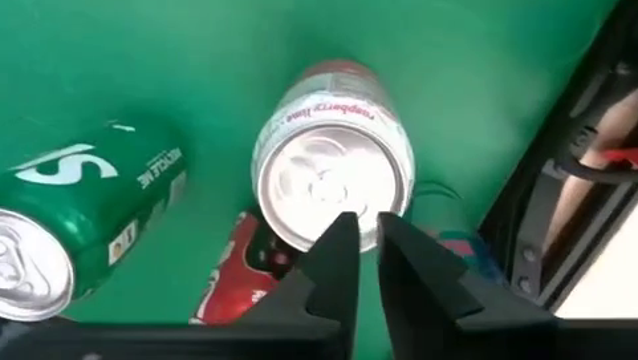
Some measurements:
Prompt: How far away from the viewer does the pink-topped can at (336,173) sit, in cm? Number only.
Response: 15.5

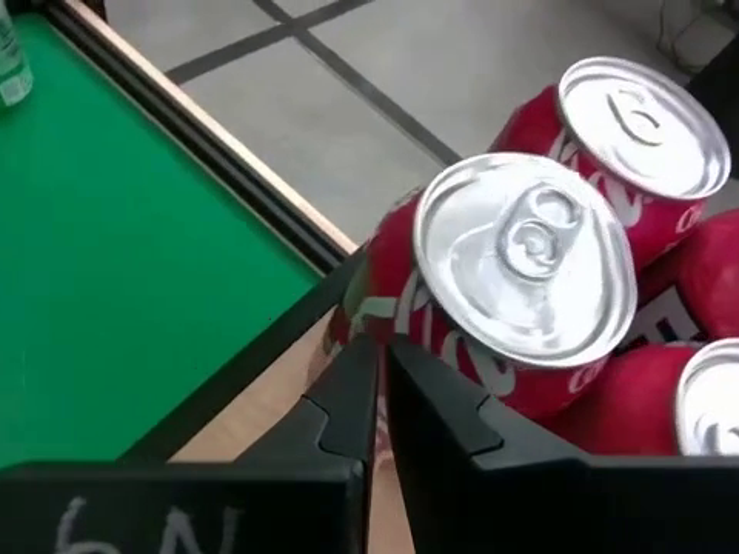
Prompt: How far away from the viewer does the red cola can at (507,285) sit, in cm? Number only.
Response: 11.1

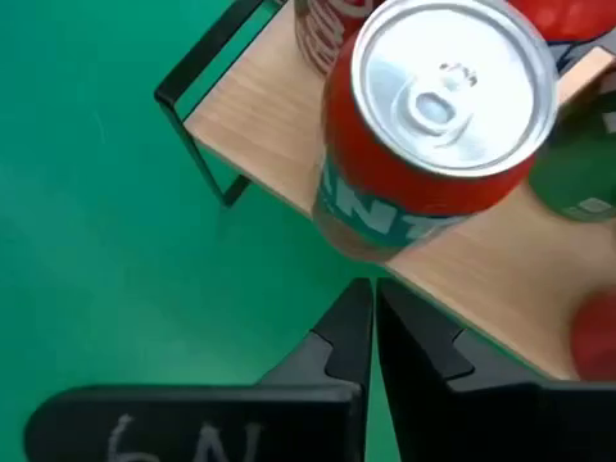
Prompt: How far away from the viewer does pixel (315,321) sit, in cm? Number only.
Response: 35.2

